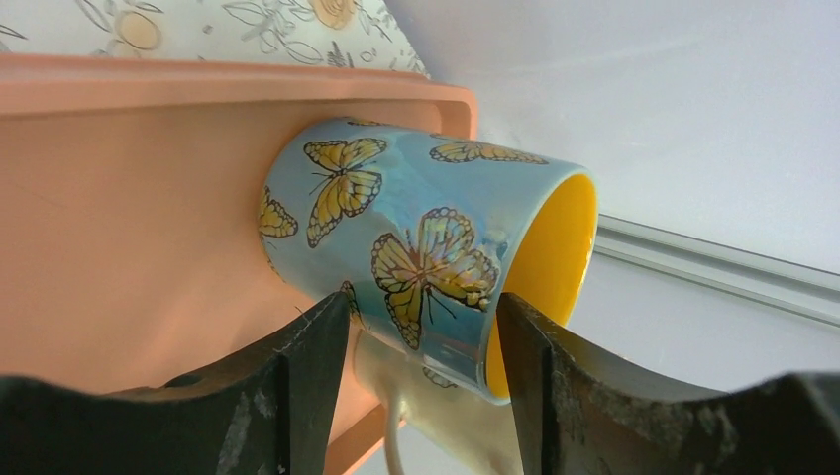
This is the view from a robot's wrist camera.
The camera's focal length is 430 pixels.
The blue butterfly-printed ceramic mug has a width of 78 mm.
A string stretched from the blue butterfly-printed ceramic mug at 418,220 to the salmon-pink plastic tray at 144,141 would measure 94 mm.
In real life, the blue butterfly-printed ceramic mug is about 141 mm long.
